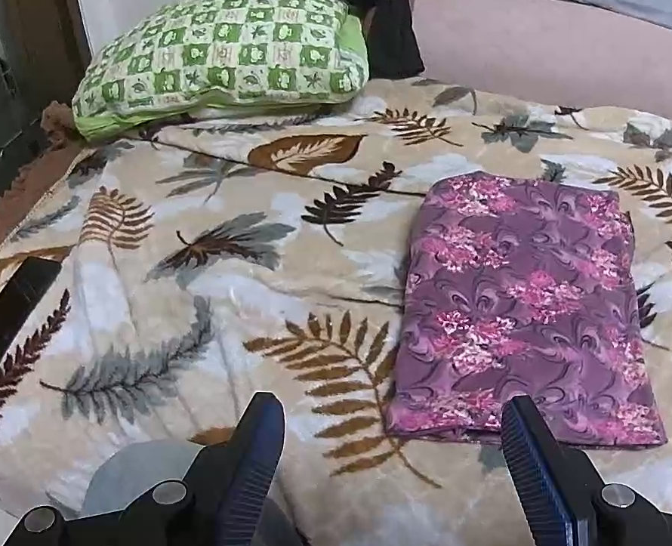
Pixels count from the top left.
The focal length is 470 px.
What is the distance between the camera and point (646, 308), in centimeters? 39.7 cm.
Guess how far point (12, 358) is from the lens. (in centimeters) 40.6 cm.
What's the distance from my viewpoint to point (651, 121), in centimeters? 62.2 cm.
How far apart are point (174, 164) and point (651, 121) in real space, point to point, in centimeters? 76.9 cm.
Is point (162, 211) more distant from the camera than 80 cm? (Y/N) N.
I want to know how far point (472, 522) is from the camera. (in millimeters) 279 mm.
